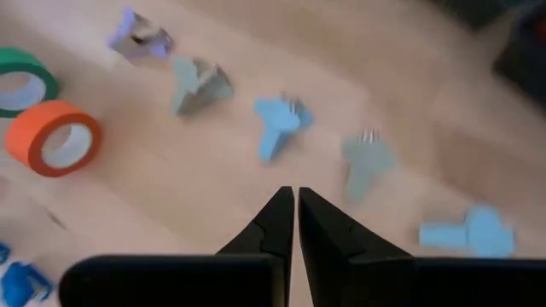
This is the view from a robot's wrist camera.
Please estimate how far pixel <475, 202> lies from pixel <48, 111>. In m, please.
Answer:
0.336 metres
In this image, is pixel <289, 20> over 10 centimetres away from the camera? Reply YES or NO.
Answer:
YES
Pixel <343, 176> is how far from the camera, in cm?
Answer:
22.4 centimetres
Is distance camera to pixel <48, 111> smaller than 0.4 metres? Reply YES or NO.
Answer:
YES
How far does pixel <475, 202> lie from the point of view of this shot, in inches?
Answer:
8.1 inches
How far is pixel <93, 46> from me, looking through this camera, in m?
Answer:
0.285 metres
